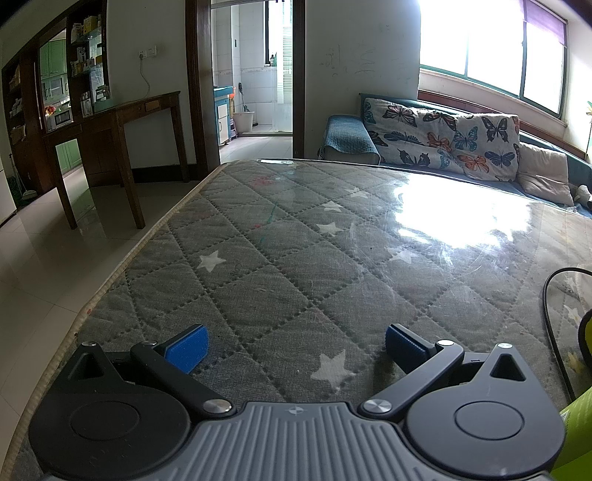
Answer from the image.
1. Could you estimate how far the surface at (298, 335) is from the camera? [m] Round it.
About 0.12 m.
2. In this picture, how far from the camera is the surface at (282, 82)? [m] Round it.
Roughly 1.78 m.
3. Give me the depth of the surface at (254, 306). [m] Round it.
It's about 0.14 m away.
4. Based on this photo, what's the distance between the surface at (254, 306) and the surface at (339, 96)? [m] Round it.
roughly 1.28 m
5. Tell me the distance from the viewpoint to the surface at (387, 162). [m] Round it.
Roughly 0.98 m.
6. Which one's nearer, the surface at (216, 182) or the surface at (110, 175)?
Pretty sure it's the surface at (216, 182).
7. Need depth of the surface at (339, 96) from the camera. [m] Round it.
1.06 m or so.
